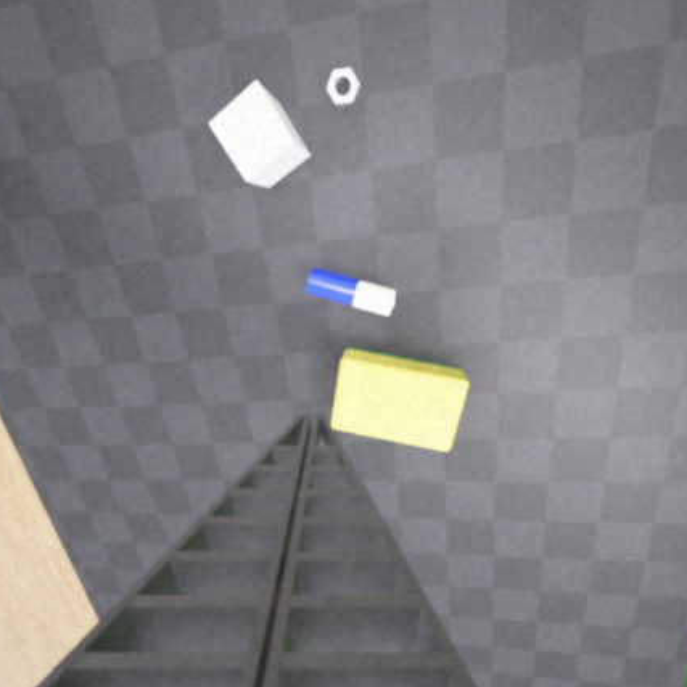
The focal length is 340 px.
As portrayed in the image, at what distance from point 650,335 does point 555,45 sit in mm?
220

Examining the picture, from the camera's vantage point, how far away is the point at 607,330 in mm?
266

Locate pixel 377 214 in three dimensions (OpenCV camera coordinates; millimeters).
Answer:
(27, -102, 267)

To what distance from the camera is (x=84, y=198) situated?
30.3 cm

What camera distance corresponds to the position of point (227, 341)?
1.069 ft

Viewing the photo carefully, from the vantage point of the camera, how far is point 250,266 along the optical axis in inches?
11.73

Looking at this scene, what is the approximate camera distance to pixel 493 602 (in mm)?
379

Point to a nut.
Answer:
(337, 81)

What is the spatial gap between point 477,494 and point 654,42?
1.211 ft

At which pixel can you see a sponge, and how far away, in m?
[399, 398], 0.280 m

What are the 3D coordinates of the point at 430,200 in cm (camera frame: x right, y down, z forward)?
(6.7, -11.0, 25.7)

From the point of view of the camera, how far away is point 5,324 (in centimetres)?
36.1

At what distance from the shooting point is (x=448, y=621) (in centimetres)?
40.0

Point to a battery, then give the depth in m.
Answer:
(351, 292), 0.269 m

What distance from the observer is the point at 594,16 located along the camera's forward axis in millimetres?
208

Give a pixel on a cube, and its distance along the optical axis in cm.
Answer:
[259, 137], 22.5 cm

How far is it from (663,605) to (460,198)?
1.513 feet

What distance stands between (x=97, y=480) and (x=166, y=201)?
33.7cm
